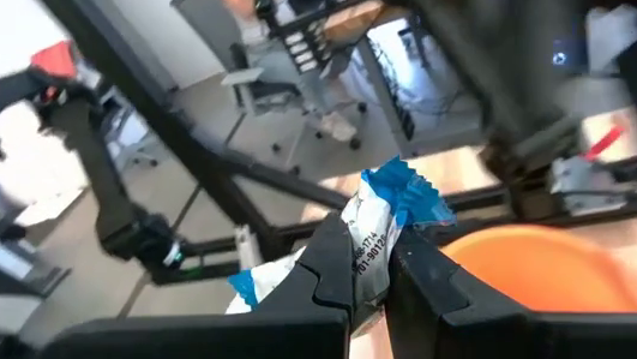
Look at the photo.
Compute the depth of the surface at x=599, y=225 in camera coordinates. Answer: 418 mm
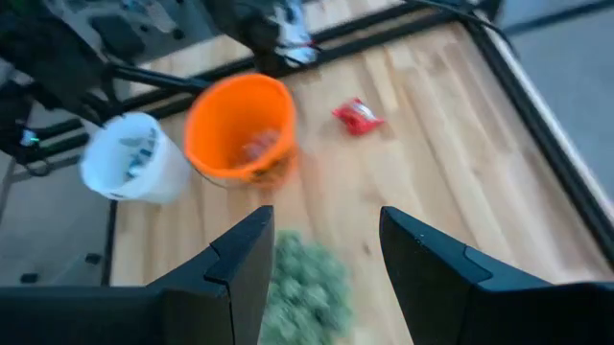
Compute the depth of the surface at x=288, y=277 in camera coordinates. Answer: 346 mm
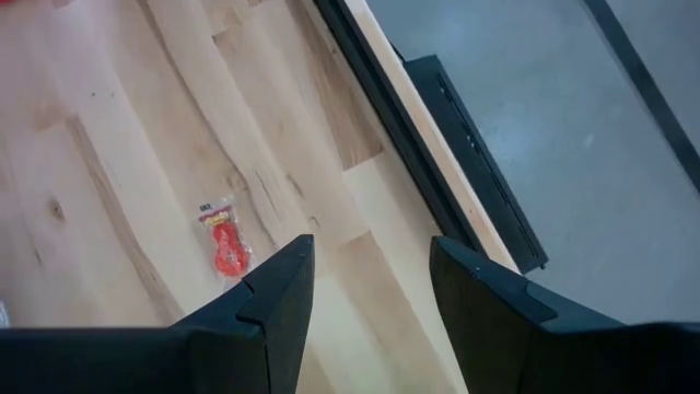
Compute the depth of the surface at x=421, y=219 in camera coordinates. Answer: 304 mm
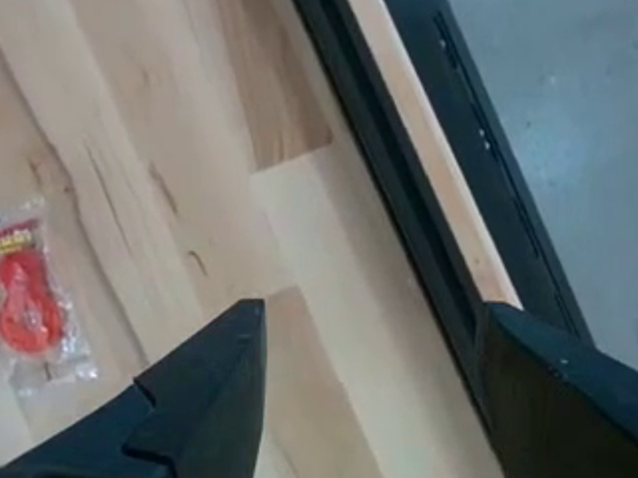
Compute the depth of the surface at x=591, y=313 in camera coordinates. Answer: 1219 mm
